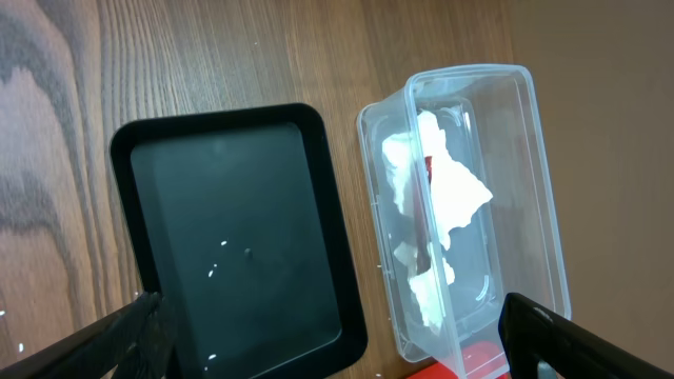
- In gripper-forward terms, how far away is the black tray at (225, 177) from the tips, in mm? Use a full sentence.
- Along where the gripper points, the separation between its tips and the black tray at (225, 177) is 240 mm.
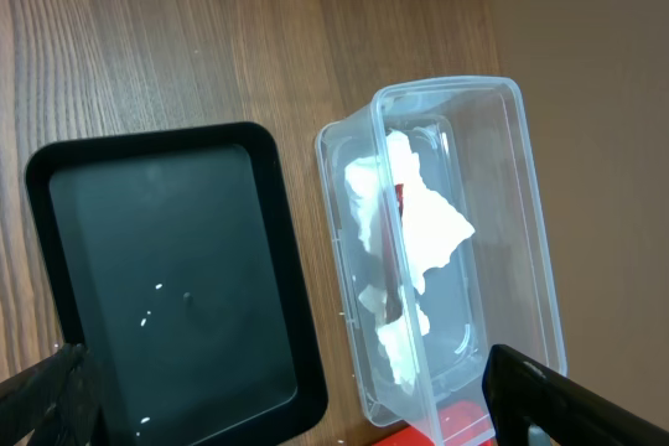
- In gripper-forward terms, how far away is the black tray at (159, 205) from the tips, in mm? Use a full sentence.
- Along where the gripper points, the separation between its tips and the black tray at (159, 205) is 240 mm.
